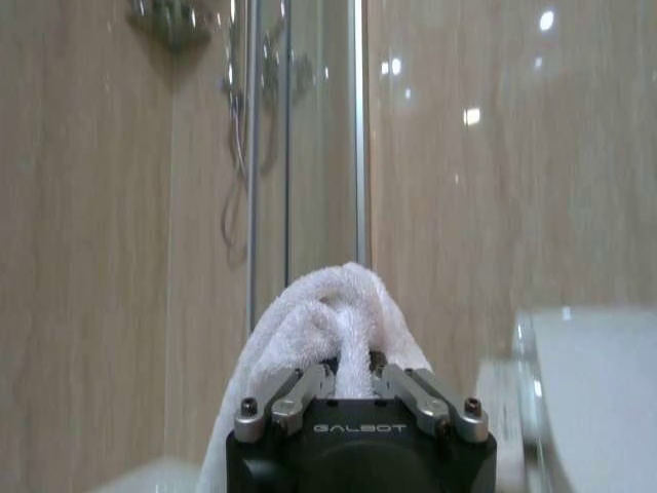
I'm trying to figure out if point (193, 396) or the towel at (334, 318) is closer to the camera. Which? the towel at (334, 318)
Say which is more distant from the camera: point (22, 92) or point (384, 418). point (22, 92)
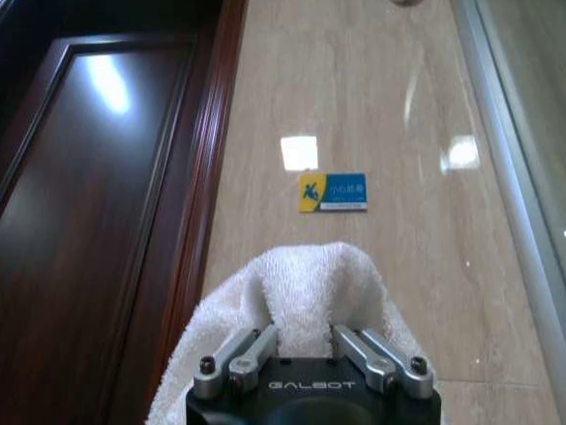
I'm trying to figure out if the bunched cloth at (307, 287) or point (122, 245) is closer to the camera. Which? the bunched cloth at (307, 287)
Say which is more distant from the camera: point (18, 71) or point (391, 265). point (18, 71)
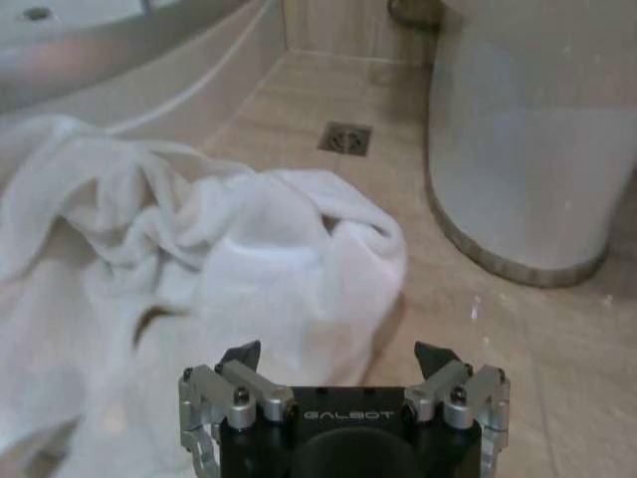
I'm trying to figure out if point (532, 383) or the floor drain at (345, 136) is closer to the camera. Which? point (532, 383)
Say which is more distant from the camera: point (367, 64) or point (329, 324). point (367, 64)
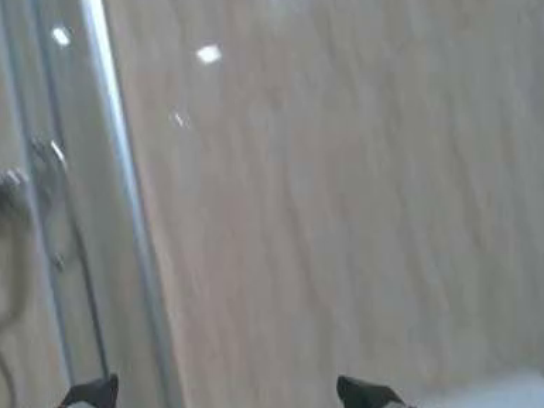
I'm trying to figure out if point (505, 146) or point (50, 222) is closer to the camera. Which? point (50, 222)
